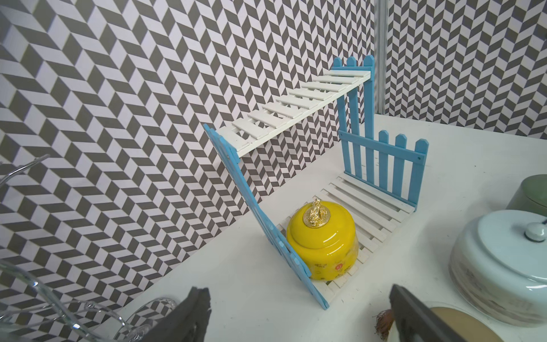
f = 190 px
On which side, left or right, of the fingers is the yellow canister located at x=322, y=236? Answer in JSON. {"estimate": "right"}
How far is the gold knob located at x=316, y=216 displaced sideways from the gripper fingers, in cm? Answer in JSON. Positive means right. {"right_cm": 4.7}
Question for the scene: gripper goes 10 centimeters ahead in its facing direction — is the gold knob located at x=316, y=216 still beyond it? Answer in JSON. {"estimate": true}
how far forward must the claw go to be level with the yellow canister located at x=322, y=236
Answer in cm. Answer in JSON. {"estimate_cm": 19.1}
